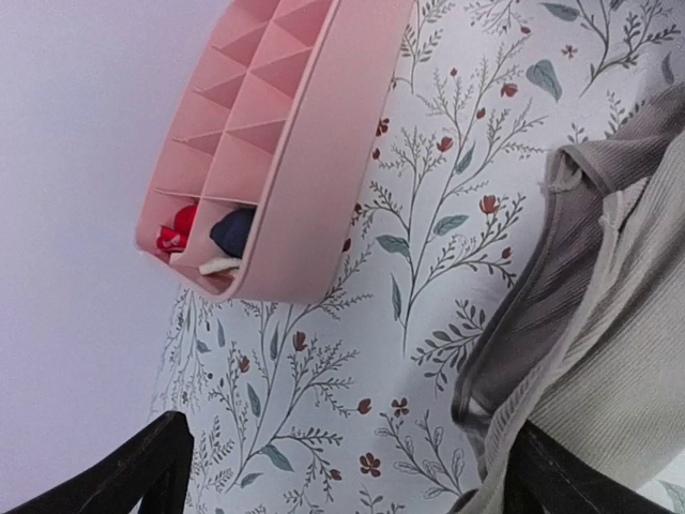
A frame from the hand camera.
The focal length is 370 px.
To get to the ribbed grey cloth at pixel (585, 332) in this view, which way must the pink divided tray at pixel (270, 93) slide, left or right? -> Right.
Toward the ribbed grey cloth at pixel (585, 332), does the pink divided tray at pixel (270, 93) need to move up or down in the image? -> Down.
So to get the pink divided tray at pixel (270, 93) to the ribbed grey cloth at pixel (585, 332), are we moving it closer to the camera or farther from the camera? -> Closer.
